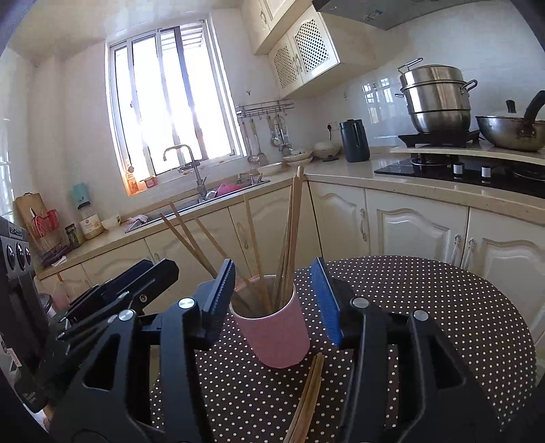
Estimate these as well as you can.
Prompt: Of point <291, 312> and point <137, 320>, which is a longer way from the camera?
Response: Point <291, 312>.

Prompt: Of point <284, 135> and point <402, 195>, which is a longer way from the camera?
Response: Point <284, 135>.

Prompt: Of point <351, 178> and point <265, 166>, which is a longer way from the camera?
Response: Point <265, 166>.

Prompt: what's the real distance point <402, 195> to point <137, 320>
Measure in metres. Roughly is fine.
Response: About 0.67 meters.

